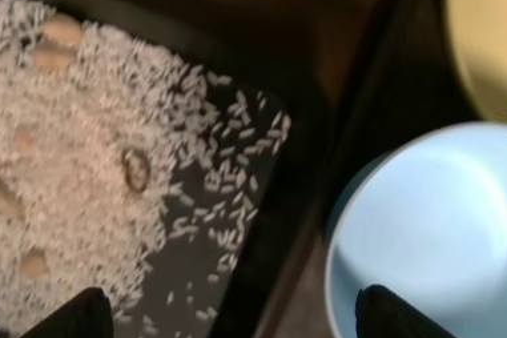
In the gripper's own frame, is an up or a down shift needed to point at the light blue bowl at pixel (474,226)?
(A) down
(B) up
(A)
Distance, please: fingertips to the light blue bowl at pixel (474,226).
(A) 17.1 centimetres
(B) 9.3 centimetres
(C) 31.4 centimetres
(A)
